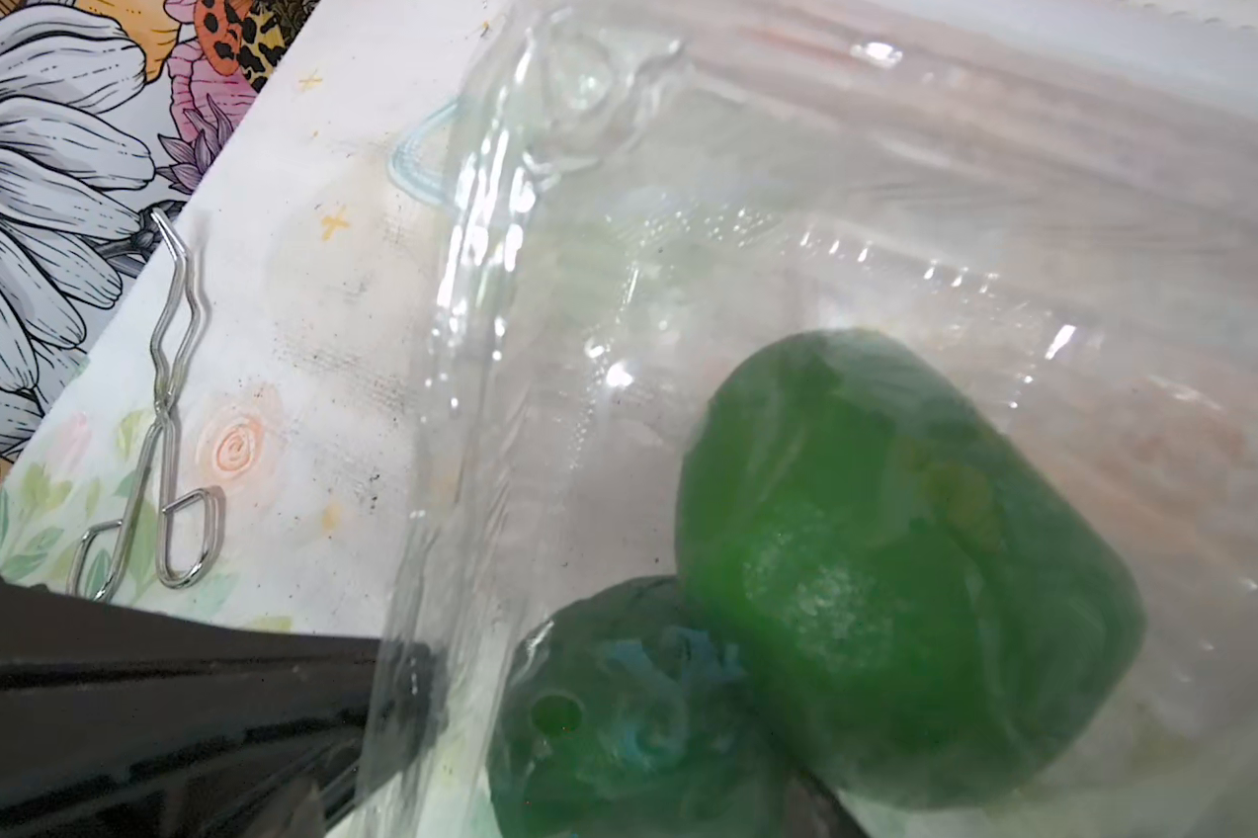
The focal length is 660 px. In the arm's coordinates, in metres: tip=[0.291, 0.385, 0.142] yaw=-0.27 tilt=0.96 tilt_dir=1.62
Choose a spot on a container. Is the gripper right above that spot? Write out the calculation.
Container: at (1212, 310)
Going straight down, the gripper lands at: (727, 776)
Offset right in the image ~ 0.154 m
Offset up in the image ~ 0.119 m
Image right, in the arm's axes = (cos(yaw), sin(yaw)) = (cos(-0.27), sin(-0.27)) = (0.964, -0.267)
Image up, in the arm's axes = (-sin(yaw), cos(yaw)) = (0.267, 0.964)
Move = offset right * image right + offset up * image up = 0.154 * (0.964, -0.267) + 0.119 * (0.267, 0.964) = (0.180, 0.074) m
Target = tip + move = (0.291, 0.385) + (0.180, 0.074) = (0.471, 0.459) m
Distance to move = sqrt(0.180**2 + 0.074**2) = 0.195 m
Lined up (within 0.02 m)? 0.195 >= 0.02, so no
